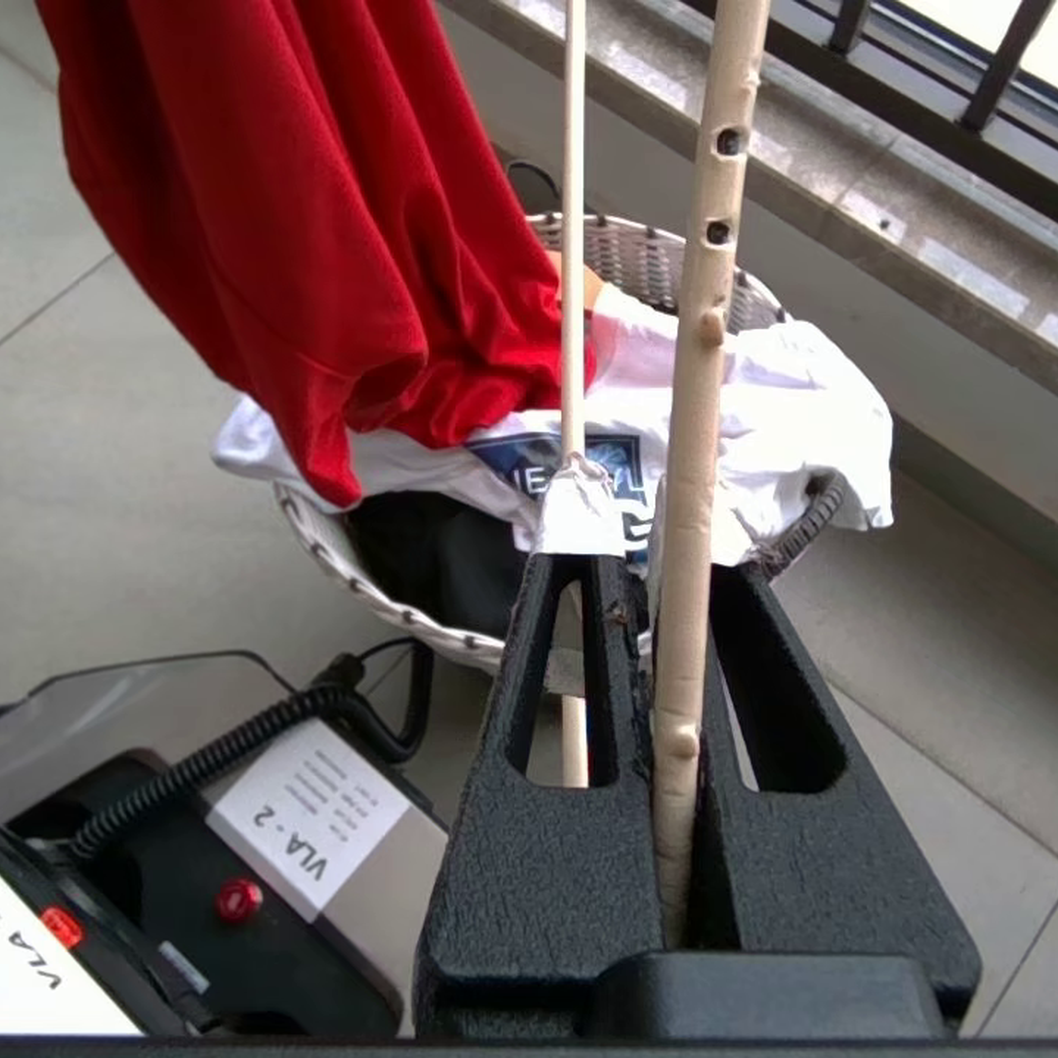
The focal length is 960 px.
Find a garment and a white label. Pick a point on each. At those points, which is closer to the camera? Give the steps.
Garment: pixel (278, 152), depth ~ 35.9 cm
White label: pixel (310, 805), depth ~ 63.7 cm
Depths: 35.9 < 63.7
Closer: garment
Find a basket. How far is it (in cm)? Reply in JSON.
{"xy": [631, 252], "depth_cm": 73.0}
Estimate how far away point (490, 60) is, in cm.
97.4
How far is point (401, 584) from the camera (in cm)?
67.5
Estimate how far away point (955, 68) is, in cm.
78.9
